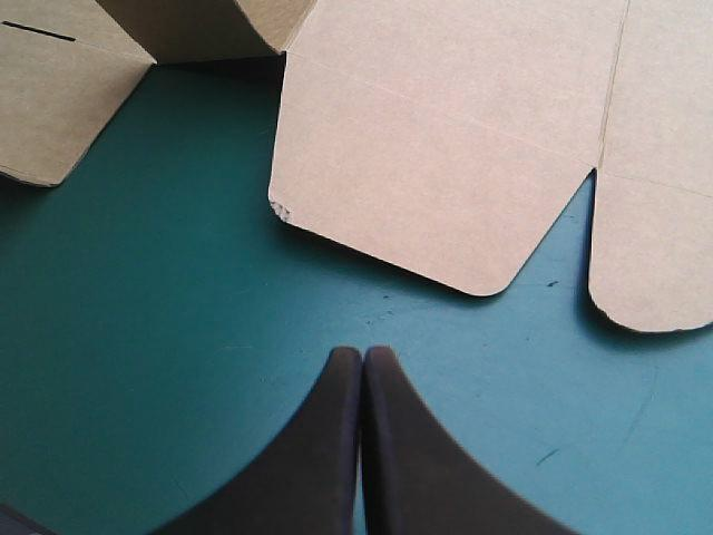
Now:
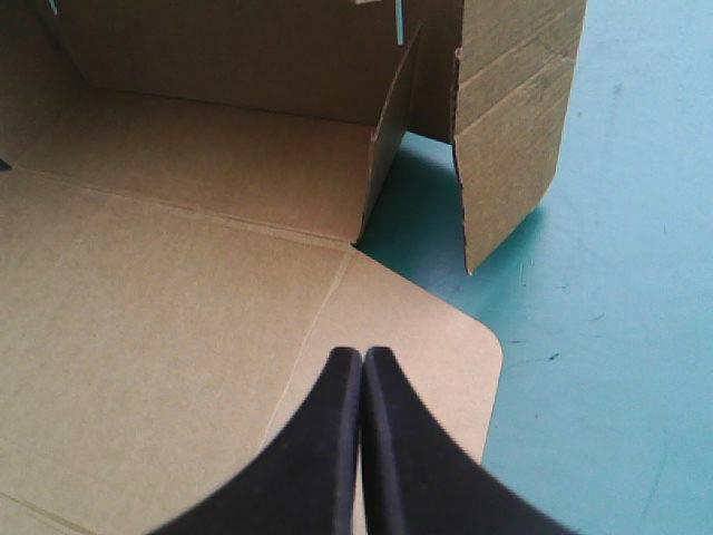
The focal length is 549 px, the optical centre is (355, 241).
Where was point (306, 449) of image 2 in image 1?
on the gripper
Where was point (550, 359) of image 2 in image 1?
[548, 288]
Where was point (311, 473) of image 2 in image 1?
on the gripper
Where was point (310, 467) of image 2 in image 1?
on the gripper
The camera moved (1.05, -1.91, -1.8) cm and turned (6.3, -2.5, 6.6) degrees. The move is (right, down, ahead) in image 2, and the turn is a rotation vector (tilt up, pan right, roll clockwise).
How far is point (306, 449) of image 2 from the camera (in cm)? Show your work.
Same point in image 1: it moves with the camera, so can't triangulate
Depth ≈ 7.9 cm
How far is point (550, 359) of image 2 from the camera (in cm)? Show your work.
Same point in image 1: (548, 288)
Lens distortion: small
Corrected for the turn = (548, 288) rotated by (-6.3, 2.5, -6.6) degrees = (586, 326)
Disparity in x = 586 - 550 = 36 px
Pixels from centre = 586 - 355 = 231 px
Depth = (focal length · move right - pixels from centre · move ahead) / disparity = (549 · 1.05 - 231 · (-1.8)) / 36 = (576.45 - (-415.8)) / 36 = 992.25 / 36 = 27.6 cm
